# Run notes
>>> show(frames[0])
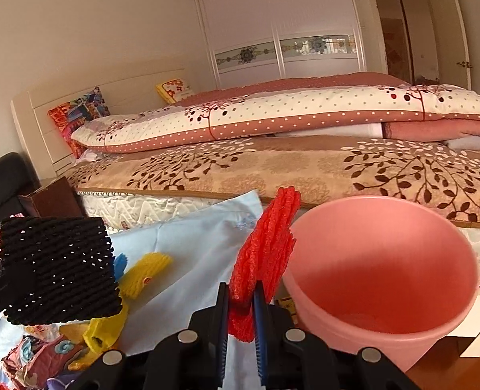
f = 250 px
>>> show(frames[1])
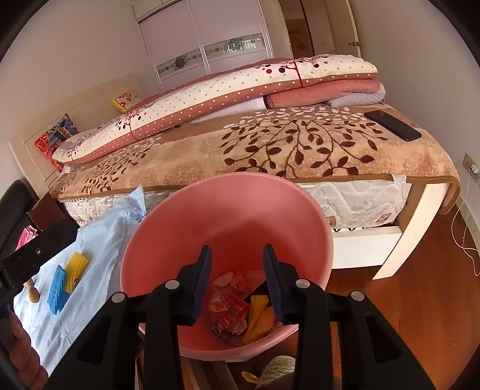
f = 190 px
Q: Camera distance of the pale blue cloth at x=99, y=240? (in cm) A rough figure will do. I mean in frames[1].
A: 27 centimeters
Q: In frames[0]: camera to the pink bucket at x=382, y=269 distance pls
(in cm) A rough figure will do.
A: 32 centimeters
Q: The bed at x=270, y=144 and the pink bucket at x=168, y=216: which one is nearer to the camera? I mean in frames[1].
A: the pink bucket
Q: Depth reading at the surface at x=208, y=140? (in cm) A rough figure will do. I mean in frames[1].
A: 42 centimeters
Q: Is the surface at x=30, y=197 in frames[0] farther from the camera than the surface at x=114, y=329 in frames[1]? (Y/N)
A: Y
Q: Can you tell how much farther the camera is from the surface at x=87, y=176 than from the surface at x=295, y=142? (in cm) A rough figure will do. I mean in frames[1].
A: 27 centimeters
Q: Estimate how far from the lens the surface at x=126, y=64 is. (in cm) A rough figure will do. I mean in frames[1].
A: 154 centimeters
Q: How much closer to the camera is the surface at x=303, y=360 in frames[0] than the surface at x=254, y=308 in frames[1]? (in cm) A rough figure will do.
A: 21 centimeters
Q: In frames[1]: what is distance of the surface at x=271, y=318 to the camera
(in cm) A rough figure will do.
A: 25 centimeters
